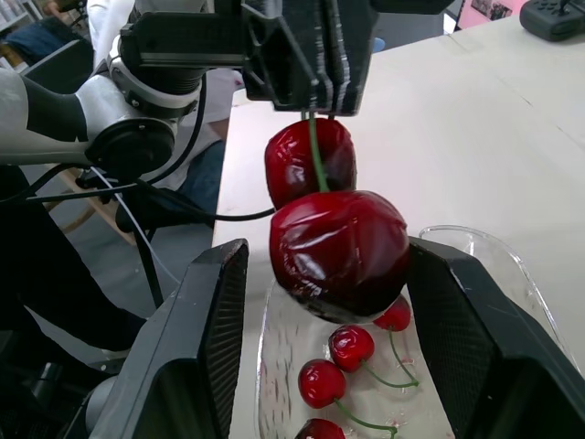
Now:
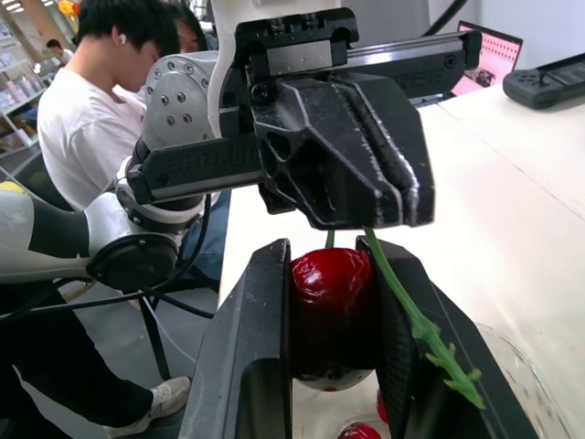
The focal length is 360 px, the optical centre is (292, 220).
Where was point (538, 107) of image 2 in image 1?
[554, 39]
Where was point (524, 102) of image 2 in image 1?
[539, 34]
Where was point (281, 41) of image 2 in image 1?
moved
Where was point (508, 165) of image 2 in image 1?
[515, 97]
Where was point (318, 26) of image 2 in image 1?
moved
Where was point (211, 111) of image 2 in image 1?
out of view
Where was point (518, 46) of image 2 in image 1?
out of view
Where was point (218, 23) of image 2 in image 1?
out of view
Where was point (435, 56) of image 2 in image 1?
out of view
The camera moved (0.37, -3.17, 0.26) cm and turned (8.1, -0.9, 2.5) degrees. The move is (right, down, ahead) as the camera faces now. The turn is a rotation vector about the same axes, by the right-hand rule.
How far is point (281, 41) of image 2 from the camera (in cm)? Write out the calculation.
In image 1: it moved, so can't triangulate
Estimated depth ≈ 10.3 cm
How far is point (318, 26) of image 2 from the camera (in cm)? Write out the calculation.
In image 1: it moved, so can't triangulate
Estimated depth ≈ 10.3 cm
